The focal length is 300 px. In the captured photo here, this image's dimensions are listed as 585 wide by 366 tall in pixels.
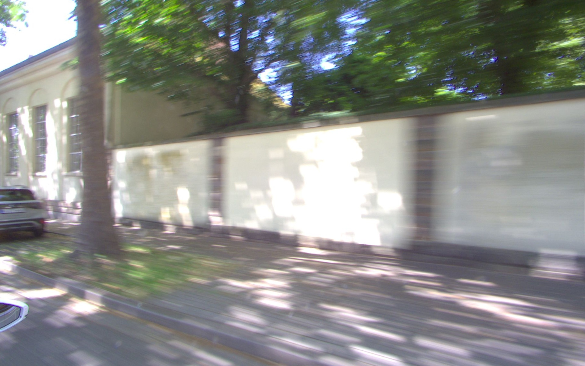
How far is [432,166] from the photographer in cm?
541

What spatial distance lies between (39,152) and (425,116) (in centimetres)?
1883

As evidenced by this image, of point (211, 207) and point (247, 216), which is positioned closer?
point (247, 216)

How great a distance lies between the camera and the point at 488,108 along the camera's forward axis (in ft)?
16.2

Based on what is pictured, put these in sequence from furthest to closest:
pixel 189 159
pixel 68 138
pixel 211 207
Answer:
pixel 68 138
pixel 189 159
pixel 211 207

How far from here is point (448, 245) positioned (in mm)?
5261

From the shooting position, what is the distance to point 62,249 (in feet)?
22.9

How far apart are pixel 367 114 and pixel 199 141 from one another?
204 inches

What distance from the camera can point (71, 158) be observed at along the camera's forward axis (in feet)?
45.6

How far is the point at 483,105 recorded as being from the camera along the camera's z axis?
196 inches

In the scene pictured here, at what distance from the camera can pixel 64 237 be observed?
9.17 meters

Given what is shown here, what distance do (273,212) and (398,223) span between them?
3.01 m

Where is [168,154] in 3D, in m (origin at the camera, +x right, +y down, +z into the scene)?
(-4.04, -1.05, 9.71)

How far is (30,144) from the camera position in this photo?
51.1ft

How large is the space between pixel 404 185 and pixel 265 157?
11.3 feet

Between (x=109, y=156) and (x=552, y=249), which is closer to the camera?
(x=552, y=249)

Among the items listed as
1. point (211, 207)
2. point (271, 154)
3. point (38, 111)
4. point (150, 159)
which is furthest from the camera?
point (38, 111)

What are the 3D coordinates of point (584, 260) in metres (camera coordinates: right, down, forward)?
(4.22, 0.99, 4.33)

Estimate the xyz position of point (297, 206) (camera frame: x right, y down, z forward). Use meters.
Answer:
(0.10, 0.39, 7.04)

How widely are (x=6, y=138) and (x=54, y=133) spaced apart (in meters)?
6.22

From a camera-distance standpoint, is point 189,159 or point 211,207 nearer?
point 211,207

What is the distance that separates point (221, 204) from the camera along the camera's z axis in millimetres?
8380

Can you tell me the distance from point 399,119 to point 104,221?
5.92 meters
